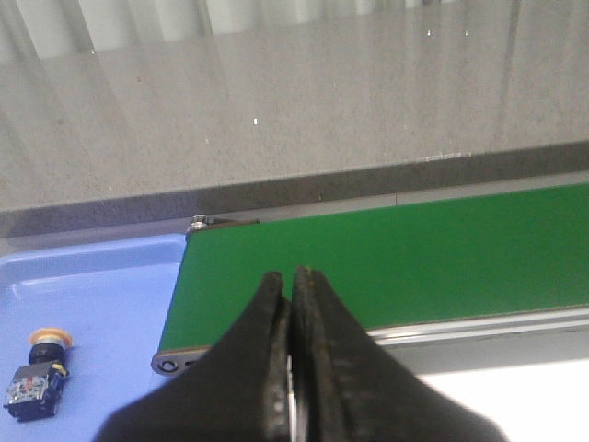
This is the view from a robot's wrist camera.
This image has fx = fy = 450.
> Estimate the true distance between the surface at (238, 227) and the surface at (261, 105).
264 mm
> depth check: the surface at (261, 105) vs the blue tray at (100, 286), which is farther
The surface at (261, 105)
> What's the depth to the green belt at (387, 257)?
411 mm
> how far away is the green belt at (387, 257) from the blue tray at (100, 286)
341 mm
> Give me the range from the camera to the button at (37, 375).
414 mm
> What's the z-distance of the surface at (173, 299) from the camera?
409 mm
